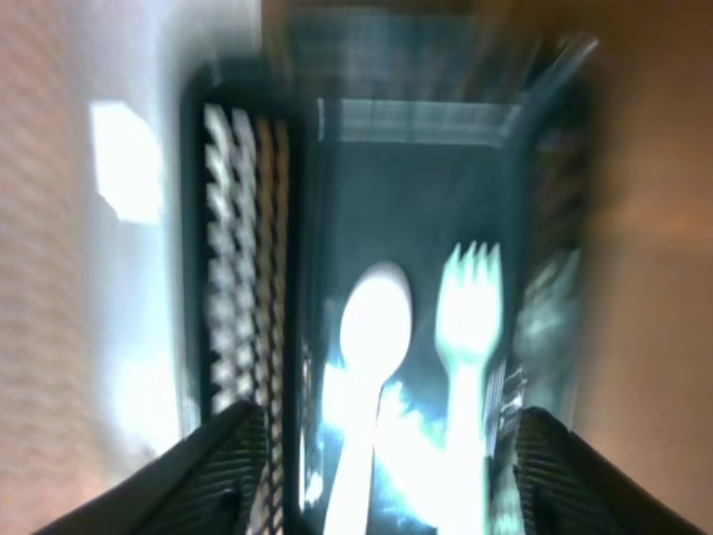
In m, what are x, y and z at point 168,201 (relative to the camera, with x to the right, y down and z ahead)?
(-0.095, -0.033, 0.250)

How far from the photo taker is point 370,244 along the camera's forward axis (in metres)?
0.228

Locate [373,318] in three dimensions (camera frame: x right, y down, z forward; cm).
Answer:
(0.9, 2.5, 23.5)

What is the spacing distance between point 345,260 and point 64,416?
20.1 cm

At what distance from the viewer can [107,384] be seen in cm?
28.2

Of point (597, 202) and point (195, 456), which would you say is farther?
point (597, 202)

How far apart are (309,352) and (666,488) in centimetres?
18.4

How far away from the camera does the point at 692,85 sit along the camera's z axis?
18.7 cm

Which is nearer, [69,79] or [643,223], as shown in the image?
[643,223]

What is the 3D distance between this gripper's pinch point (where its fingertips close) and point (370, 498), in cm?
18.3

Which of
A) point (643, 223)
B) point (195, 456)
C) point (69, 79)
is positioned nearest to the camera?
point (195, 456)

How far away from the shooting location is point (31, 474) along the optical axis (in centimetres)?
31.1

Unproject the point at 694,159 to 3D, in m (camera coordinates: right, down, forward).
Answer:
(0.142, -0.045, 0.192)

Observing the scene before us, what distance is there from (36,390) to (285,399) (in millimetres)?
165

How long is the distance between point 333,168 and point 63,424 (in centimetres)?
22.7

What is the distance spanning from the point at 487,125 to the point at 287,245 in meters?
0.106

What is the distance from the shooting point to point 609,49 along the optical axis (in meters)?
0.191

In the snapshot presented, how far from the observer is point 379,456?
0.816ft

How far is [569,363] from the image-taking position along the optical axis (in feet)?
0.721

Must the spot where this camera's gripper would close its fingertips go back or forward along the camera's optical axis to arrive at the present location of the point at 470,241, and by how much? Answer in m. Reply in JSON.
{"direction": "forward", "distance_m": 0.122}

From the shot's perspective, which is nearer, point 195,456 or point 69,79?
point 195,456

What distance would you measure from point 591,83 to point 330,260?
0.139 metres

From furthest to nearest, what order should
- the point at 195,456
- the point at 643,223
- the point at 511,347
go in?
the point at 511,347
the point at 643,223
the point at 195,456

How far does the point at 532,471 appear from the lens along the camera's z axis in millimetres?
73

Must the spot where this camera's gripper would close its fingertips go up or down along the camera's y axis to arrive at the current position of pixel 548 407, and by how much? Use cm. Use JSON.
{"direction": "down", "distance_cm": 3.3}

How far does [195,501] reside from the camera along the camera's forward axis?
63mm

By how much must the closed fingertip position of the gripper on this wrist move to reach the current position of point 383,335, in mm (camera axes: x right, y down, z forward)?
(8, -2, 141)
